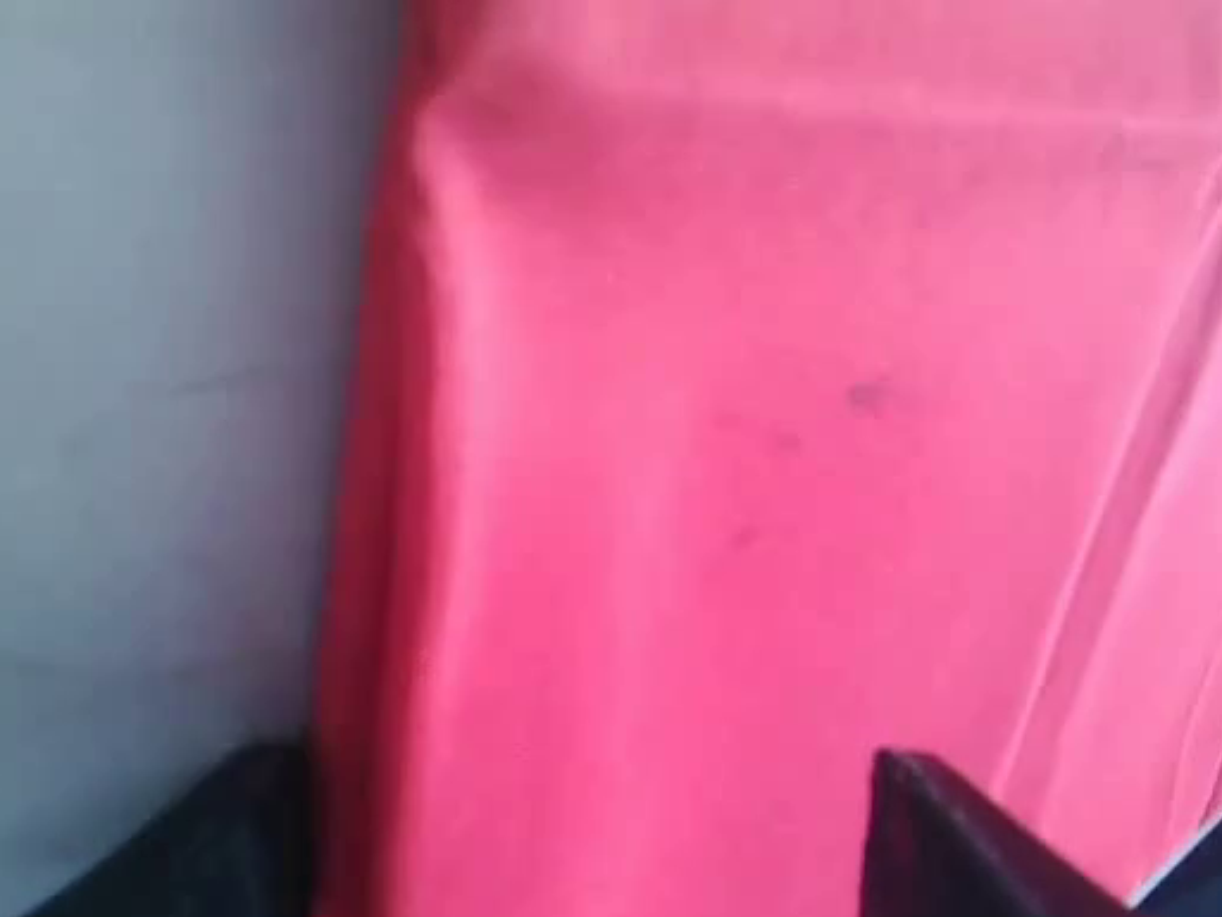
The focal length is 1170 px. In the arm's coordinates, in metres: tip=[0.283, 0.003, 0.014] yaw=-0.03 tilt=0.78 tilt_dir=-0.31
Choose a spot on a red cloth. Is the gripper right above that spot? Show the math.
Red cloth: pixel (856, 379)
Spot straight below the gripper: (468, 727)
Gap right in the picture ~ 0.077 m
Gap up in the picture ~ 0.017 m
Picture right, in the arm's axes = (cos(yaw), sin(yaw)) = (cos(-0.03), sin(-0.03)) = (1.000, -0.030)
Picture up, in the arm's axes = (-sin(yaw), cos(yaw)) = (0.030, 1.000)
Move = gap right * picture right + gap up * picture up = 0.077 * (1.000, -0.030) + 0.017 * (0.030, 1.000) = (0.078, 0.015) m
New position = tip + move = (0.283, 0.003) + (0.078, 0.015) = (0.361, 0.018) m
Distance to move = sqrt(0.078**2 + 0.015**2) = 0.079 m
Lined up (within 0.02 m)? 0.079 >= 0.02, so no
